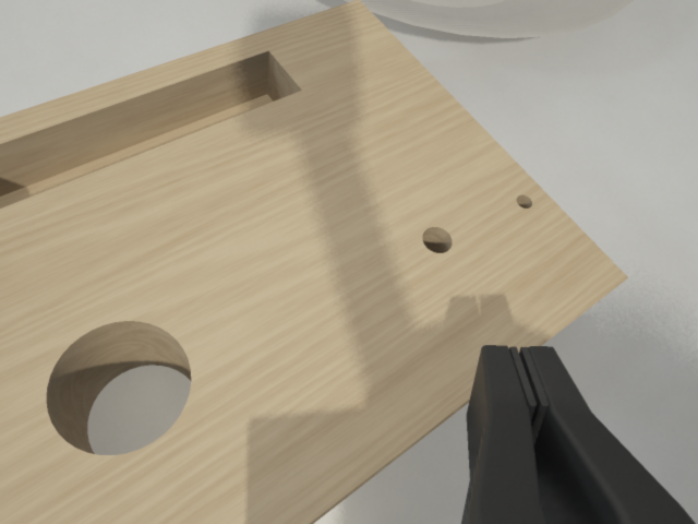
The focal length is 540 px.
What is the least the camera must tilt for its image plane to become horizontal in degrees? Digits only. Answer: 30
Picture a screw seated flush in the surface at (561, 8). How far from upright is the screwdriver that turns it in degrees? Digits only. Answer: 29
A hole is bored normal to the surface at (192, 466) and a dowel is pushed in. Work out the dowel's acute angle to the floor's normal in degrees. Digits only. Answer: 0
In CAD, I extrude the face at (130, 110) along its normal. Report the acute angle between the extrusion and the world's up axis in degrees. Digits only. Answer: 90
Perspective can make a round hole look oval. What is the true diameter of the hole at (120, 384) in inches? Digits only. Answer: 1
